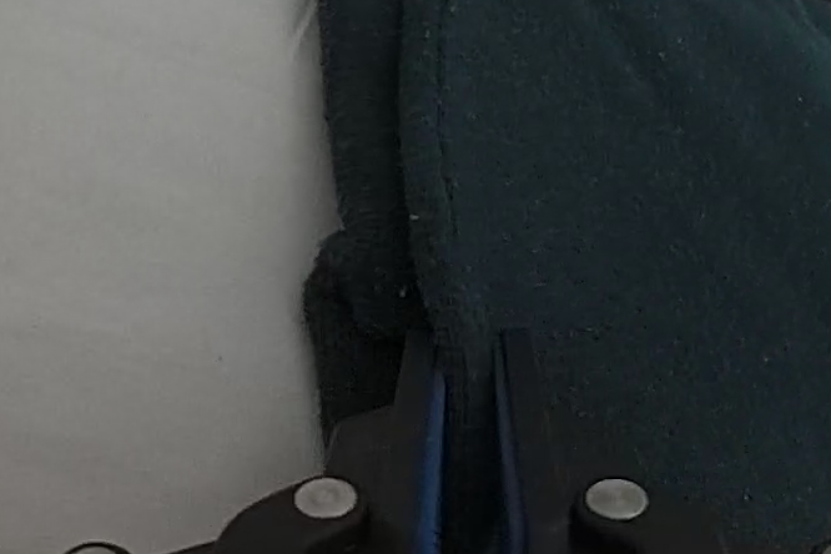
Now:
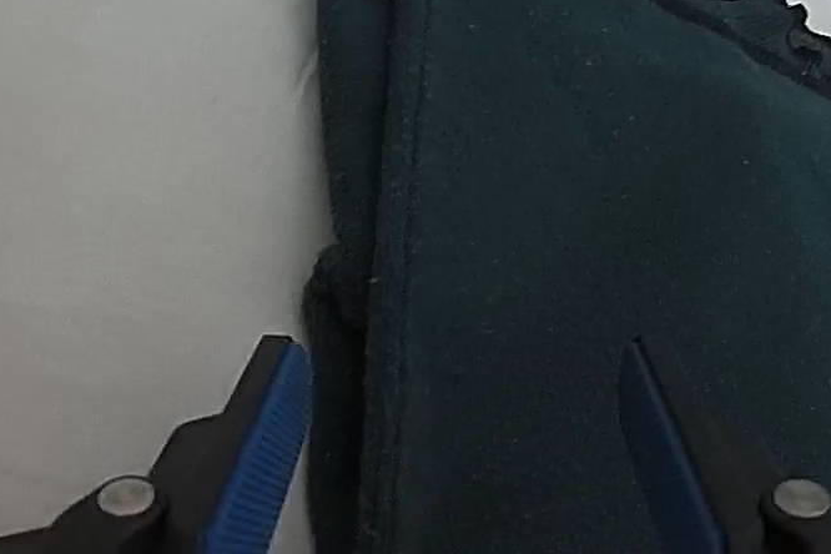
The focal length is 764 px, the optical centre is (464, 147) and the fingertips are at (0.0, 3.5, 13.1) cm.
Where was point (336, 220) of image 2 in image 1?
[342, 200]
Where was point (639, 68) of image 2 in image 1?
out of view
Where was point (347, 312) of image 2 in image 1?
[362, 316]
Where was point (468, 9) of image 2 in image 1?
out of view
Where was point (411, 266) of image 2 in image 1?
[453, 201]
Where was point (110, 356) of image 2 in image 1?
[72, 371]
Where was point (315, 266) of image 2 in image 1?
[317, 258]
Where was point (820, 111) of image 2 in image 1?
out of view
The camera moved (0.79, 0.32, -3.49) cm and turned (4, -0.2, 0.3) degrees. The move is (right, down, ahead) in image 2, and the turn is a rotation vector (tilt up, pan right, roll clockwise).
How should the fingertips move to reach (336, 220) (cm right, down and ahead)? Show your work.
Same point in image 1: (342, 200)
Lens distortion: small
With the camera's turn undone = (342, 200) rotated by (-4, 0.2, -0.3) degrees = (344, 255)
Parallax in y = 255 - 220 = 35 px
Pixels from centre = 255 - 147 = 108 px
Depth = (focal length * move down - pixels from centre * move ahead) / parallax = (764 * 0.32 - 108 * (-3.49)) / 35 = (244.48 - (-376.92)) / 35 = 621.4 / 35 = 17.8 cm
Right of the camera = (x - centre x) * depth / focal length = (336 - 464) * 17.8 / 764 = -3.0 cm
Down from the camera = (y - centre y) * depth / focal length = (220 - 147) * 17.8 / 764 = 1.7 cm
Offset = (right, down, depth) - fingertips = (-3.0, 1.7, 17.8) - (0.0, 3.5, 13.1) = (-3.0, -1.8, 4.7) cm
Would closing now pinch that exact spot? no
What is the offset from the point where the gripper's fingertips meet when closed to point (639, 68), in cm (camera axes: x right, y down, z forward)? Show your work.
Same point in image 1: out of view, so can't triangulate
Estimated depth ~ 26.8 cm
Right of the camera ~ 6.3 cm
Down from the camera ~ -2.9 cm
Offset = (right, down, depth) - fingertips = (6.3, -2.9, 26.8) - (0.0, 3.5, 13.1) = (6.3, -6.4, 13.7) cm
Would closing now pinch that exact spot? no
